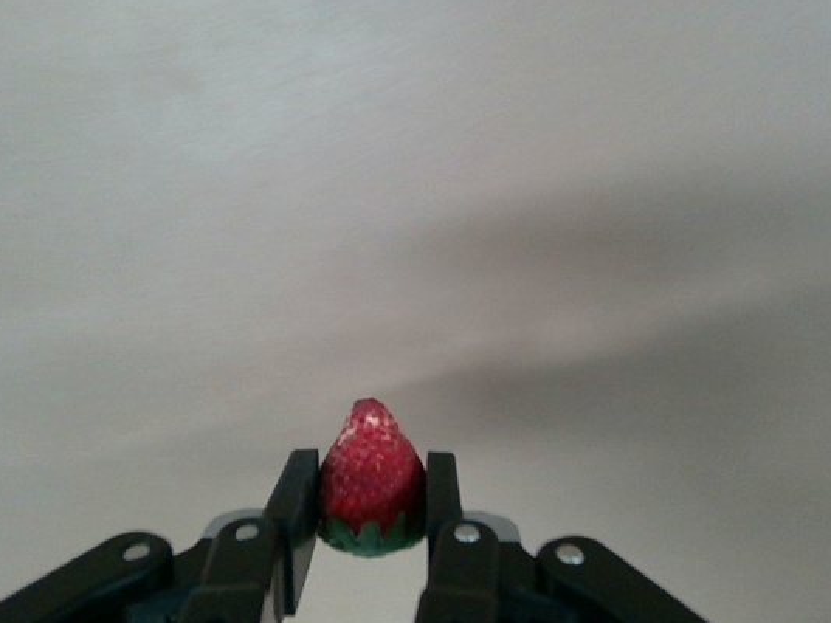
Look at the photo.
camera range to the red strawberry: 14.4 centimeters
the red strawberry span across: 2.5 centimeters
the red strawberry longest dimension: 3.8 centimeters
